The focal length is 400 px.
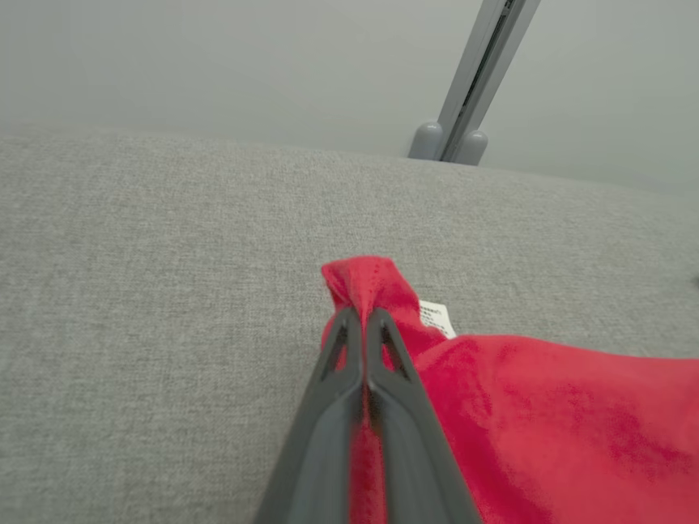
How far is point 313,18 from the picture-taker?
1.572 ft

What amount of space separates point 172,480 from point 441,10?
1.800 ft

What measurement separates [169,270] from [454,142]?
0.549m

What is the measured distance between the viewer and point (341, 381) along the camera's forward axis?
0.079m

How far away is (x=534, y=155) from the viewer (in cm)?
64.7

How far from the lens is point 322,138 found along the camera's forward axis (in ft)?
1.943

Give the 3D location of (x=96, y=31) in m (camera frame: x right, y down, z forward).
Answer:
(-0.284, -0.259, 0.465)

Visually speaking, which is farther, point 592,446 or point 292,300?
point 292,300

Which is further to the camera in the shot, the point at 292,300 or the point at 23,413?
the point at 292,300

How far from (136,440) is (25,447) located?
0.029 m

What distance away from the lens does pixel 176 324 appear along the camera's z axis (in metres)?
0.148

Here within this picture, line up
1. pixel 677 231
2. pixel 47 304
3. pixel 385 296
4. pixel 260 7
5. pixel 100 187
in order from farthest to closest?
pixel 260 7
pixel 677 231
pixel 100 187
pixel 47 304
pixel 385 296

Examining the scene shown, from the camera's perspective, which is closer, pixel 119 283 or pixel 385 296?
pixel 385 296

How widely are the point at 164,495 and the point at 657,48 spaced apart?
2.415 ft

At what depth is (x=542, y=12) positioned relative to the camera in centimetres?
49.1

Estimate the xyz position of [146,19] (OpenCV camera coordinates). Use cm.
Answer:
(-22.7, -27.1, 46.3)

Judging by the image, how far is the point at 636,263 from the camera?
9.64 inches

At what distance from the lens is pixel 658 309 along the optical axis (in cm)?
21.4

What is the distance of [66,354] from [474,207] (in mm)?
222

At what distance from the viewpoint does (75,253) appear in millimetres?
163

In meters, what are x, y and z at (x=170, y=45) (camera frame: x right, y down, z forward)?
(-0.209, -0.253, 0.485)

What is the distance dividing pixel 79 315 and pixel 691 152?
0.902m

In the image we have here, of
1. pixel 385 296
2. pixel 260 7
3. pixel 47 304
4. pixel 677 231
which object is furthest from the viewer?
pixel 260 7
